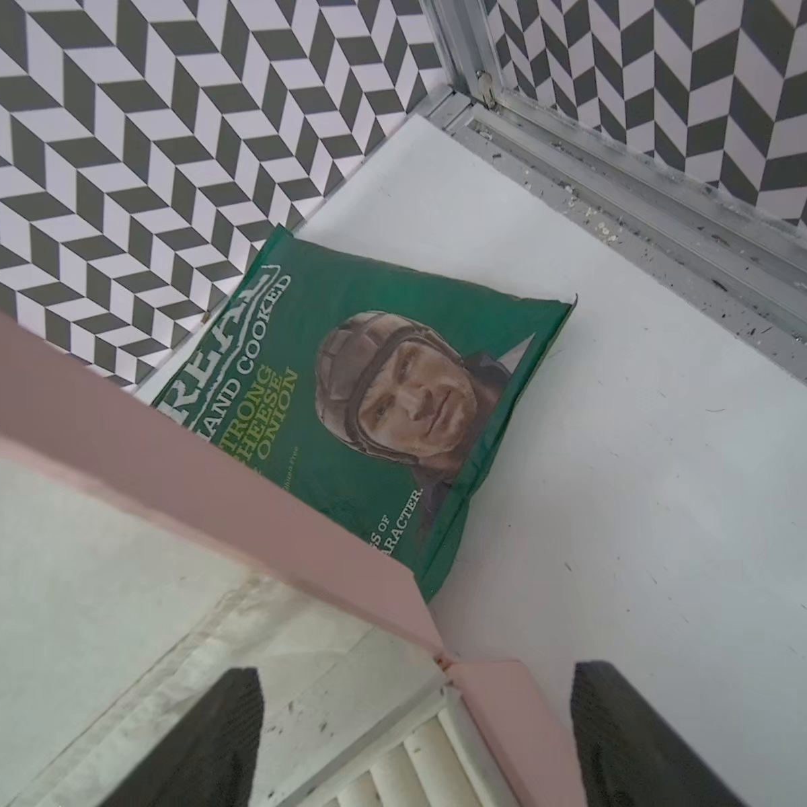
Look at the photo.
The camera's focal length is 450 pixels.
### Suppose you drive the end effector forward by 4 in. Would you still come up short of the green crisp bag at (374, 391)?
Yep

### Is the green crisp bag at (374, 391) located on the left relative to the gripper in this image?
Yep

